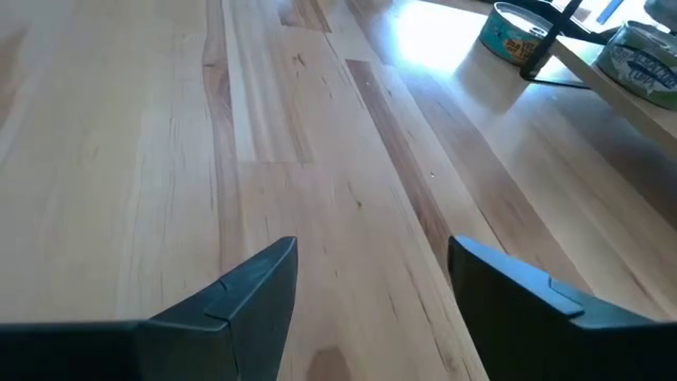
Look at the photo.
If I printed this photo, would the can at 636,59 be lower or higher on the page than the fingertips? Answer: The can at 636,59 is higher in the photo.
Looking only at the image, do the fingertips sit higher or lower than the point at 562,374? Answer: The fingertips are higher in the image.
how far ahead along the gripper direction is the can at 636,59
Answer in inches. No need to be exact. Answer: 8 inches ahead.
